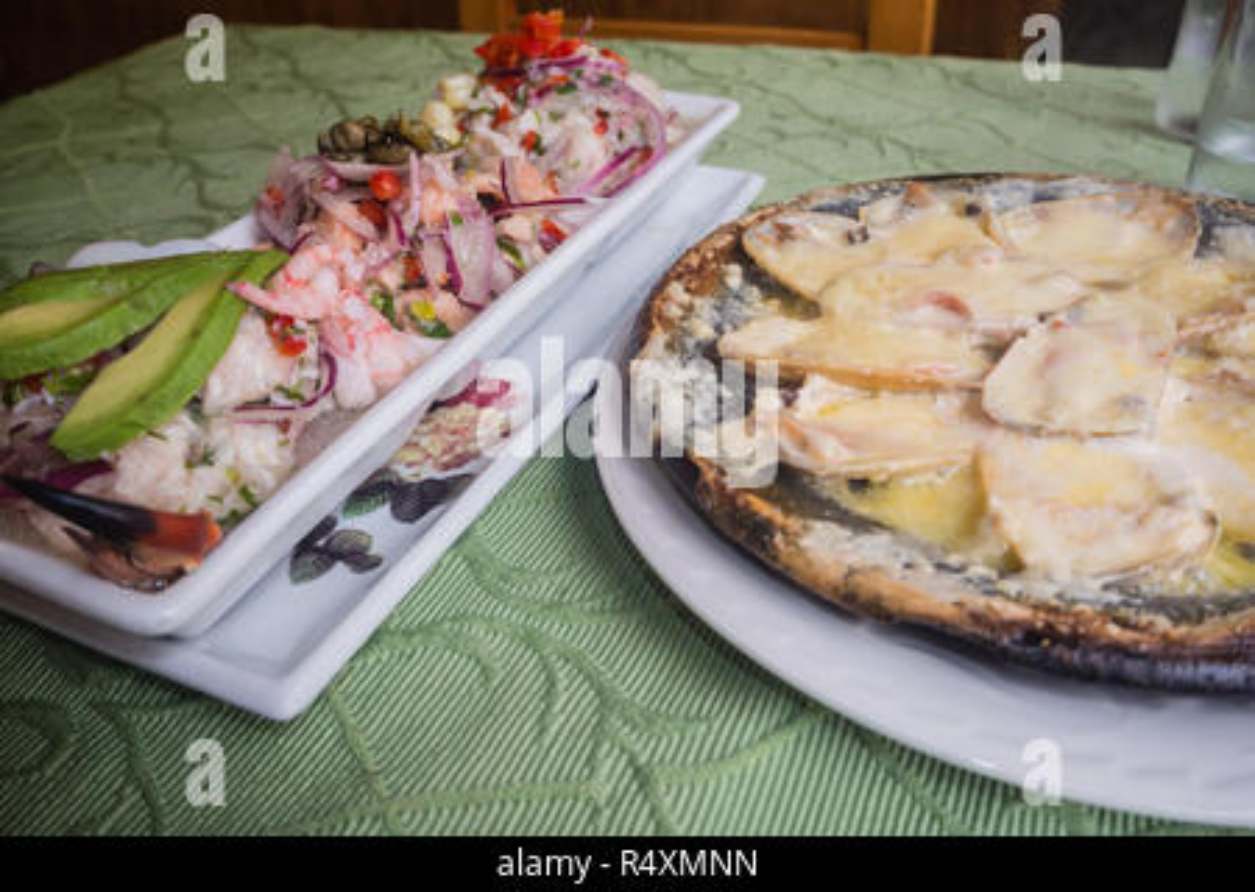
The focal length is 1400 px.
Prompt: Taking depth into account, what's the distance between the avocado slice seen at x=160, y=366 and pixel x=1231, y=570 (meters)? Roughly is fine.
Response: 0.26 meters

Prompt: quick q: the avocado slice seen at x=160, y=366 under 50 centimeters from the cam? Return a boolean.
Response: True

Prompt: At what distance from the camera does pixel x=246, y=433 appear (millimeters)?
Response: 367 millimeters

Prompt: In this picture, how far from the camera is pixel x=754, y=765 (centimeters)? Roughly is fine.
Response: 32 centimeters

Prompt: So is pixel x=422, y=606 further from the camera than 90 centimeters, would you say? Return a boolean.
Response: False

